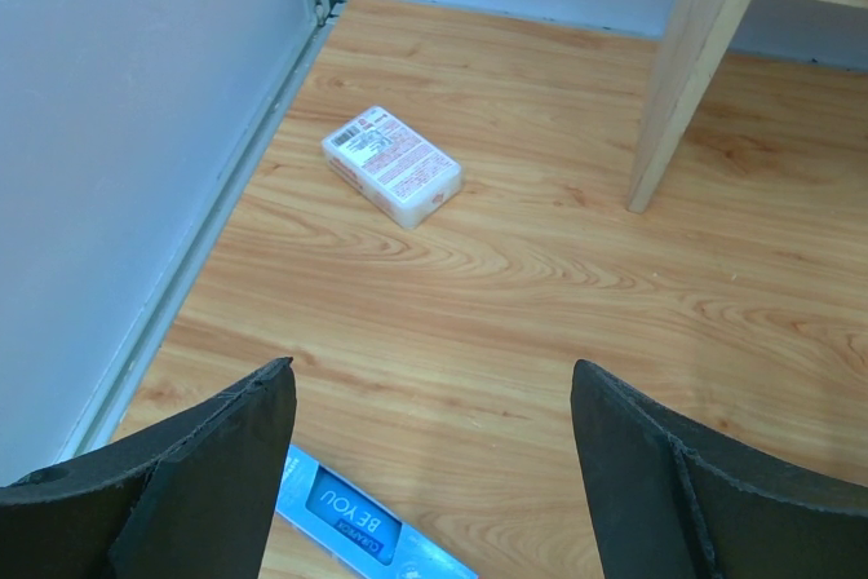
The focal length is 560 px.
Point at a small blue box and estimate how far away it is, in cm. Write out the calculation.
Pixel: (380, 546)
Opposite edges: (355, 570), (395, 515)
Size in pixels = √((395 − 355)² + (570 − 515)²) = 68 px
Physical size ≈ 3.9 cm
Distance from the camera = focal length × physical size / size in pixels = 560 × 3.9 / 68 = 32.1 cm
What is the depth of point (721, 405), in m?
0.40
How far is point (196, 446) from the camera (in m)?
0.09
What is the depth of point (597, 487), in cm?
12.5
